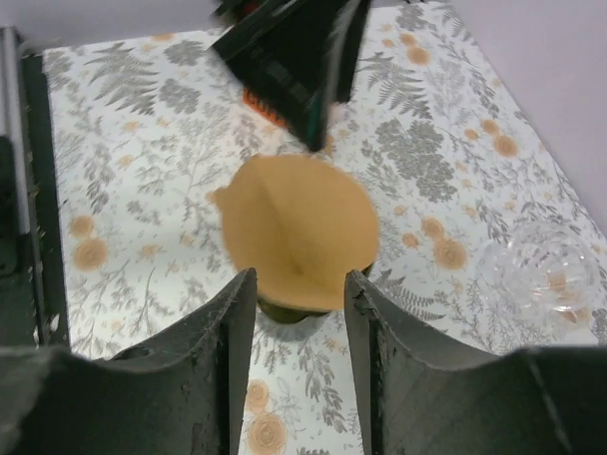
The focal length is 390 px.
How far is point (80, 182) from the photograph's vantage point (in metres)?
0.505

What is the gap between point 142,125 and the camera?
55.2 centimetres

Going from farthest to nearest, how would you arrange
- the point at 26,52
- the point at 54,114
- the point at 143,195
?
the point at 26,52 > the point at 54,114 > the point at 143,195

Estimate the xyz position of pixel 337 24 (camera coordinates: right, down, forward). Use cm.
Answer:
(1.6, -9.3, 17.9)

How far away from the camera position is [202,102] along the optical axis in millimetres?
580

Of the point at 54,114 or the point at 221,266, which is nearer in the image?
the point at 221,266

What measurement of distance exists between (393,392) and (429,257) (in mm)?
466

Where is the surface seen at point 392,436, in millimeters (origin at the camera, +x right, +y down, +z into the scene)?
(17, 39, 72)

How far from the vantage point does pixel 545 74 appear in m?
0.589

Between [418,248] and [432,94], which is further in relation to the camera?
[432,94]

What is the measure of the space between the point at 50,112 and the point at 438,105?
0.580 m

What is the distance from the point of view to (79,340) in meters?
0.423

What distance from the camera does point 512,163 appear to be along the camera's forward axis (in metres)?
0.591

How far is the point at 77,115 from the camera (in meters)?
0.548

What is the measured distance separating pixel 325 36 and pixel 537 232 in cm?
48.6

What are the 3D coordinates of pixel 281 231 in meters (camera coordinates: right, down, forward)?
(-0.017, 0.003, 0.296)

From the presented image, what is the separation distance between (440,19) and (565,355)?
824 millimetres

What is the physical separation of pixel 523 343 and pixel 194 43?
0.646 metres

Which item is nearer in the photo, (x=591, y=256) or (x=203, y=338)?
(x=203, y=338)

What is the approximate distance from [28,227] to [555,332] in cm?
66.4

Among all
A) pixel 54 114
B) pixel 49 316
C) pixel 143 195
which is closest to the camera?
pixel 49 316

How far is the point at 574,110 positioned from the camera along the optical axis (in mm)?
560

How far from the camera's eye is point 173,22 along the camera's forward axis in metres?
0.676
